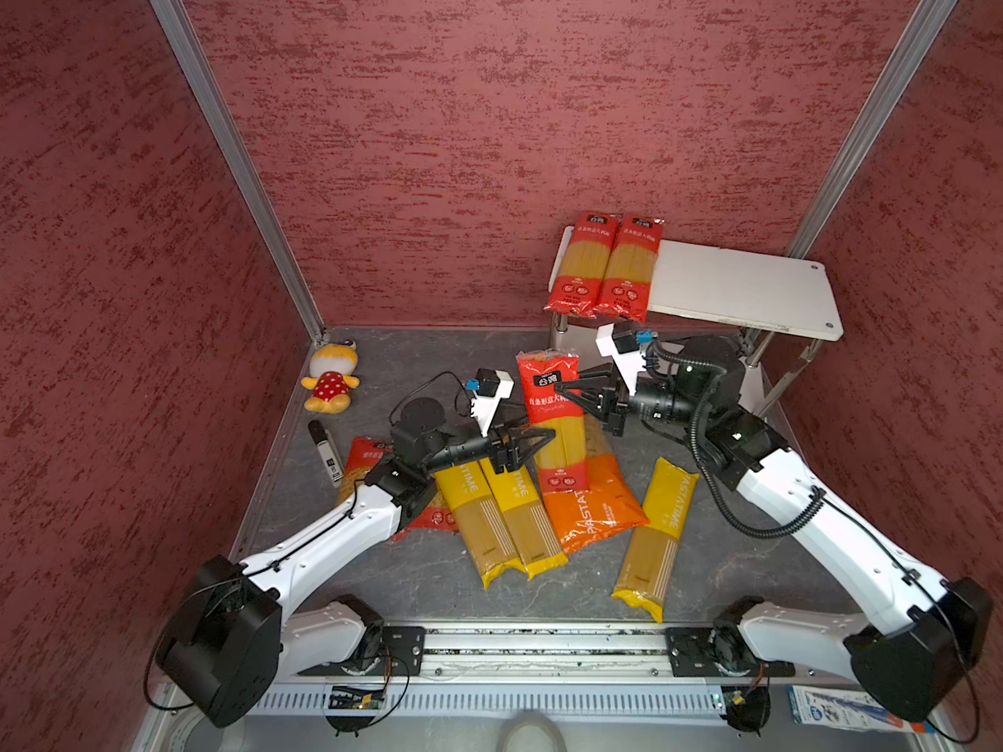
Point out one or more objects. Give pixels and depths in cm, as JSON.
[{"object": "blue white box", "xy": [811, 706], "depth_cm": 70.2}, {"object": "white two-tier metal shelf", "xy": [751, 293], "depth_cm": 132.7}, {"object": "red macaroni bag", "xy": [433, 513], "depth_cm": 87.2}, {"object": "yellow plush toy red dress", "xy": [331, 380], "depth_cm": 104.4}, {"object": "aluminium base rail", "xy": [489, 672], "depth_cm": 74.2}]
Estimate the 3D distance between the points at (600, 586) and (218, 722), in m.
0.601
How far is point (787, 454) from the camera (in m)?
0.509
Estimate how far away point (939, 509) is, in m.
0.721
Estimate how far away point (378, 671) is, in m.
0.731
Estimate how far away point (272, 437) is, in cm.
106.8
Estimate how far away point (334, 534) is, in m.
0.504
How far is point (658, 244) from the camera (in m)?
0.888
